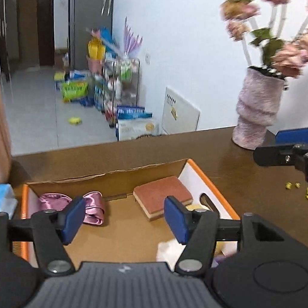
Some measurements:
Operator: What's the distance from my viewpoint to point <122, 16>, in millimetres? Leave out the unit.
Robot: 2107
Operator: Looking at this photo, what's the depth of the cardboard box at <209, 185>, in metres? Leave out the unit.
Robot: 0.399
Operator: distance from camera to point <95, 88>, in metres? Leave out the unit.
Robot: 2.446
